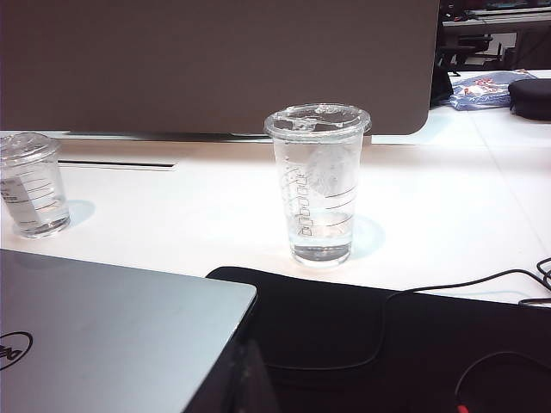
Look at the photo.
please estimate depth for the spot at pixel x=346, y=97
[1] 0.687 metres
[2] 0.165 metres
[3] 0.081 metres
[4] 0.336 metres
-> [1] 0.687 metres
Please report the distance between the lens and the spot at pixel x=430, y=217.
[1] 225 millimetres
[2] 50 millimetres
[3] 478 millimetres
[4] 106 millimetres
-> [3] 478 millimetres
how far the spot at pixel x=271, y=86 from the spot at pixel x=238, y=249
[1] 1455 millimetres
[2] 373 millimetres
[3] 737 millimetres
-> [2] 373 millimetres
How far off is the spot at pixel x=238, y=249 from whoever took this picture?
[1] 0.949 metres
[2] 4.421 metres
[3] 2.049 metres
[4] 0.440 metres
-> [4] 0.440 metres
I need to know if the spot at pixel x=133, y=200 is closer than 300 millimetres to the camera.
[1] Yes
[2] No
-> [2] No
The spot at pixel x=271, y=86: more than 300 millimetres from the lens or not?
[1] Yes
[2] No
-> [1] Yes
